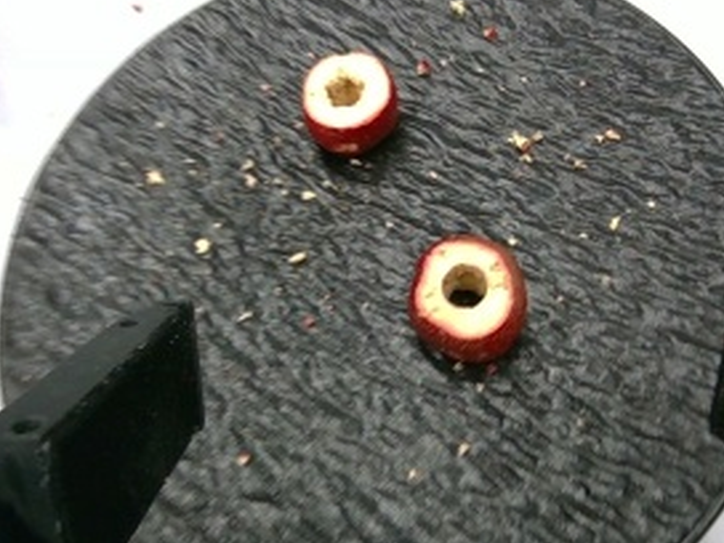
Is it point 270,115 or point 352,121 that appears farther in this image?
point 270,115

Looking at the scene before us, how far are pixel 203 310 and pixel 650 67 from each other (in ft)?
0.478

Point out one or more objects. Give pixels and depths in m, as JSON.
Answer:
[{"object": "plate", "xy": [280, 408], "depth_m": 0.153}]

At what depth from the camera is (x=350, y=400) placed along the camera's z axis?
0.151 meters

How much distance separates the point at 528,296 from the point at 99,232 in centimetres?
12.8

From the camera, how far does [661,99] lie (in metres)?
0.156

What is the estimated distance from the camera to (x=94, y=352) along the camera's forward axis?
3.01 inches

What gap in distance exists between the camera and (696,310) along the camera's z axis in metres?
0.134

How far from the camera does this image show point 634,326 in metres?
0.139

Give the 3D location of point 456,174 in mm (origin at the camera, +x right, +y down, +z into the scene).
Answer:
(28, -29, 170)

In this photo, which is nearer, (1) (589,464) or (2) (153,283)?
(1) (589,464)

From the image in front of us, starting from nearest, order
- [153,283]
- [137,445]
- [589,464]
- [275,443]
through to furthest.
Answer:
[137,445], [589,464], [275,443], [153,283]

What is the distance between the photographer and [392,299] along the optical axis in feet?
0.526

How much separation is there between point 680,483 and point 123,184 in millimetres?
173

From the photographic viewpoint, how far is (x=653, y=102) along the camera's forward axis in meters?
0.157

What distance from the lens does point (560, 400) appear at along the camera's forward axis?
0.137 metres

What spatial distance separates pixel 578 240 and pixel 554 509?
0.227 ft

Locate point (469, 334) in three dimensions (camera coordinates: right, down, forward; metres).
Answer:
(0.025, 0.015, 0.133)
